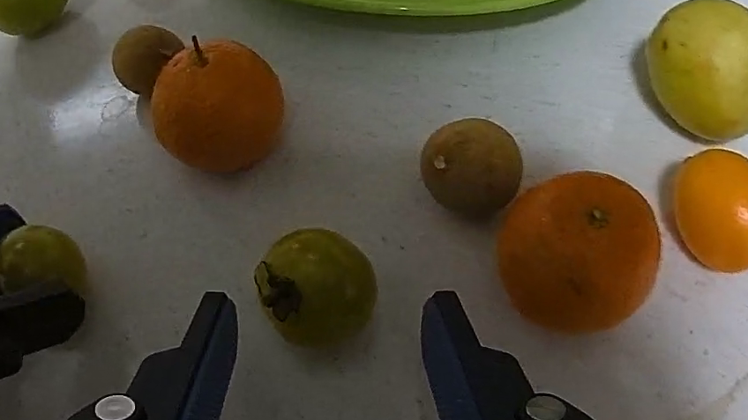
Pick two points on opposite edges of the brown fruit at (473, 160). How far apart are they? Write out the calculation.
Physical span ≈ 2.6 cm
Edges: (450, 208), (493, 122)
Span in the image = sqrt((493 - 450)^2 + (208 - 122)^2) = 96 px
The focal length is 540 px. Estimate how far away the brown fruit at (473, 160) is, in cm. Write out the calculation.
Distance = focal length * physical span / span in the image = 540 * 2.6 / 96 = 14.6 cm
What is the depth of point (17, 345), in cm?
11.2
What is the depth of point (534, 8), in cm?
21.2
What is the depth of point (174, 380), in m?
0.085
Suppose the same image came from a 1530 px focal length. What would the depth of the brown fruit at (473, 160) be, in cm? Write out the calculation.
Distance = focal length * physical span / span in the image = 1530 * 2.6 / 96 = 41.4 cm
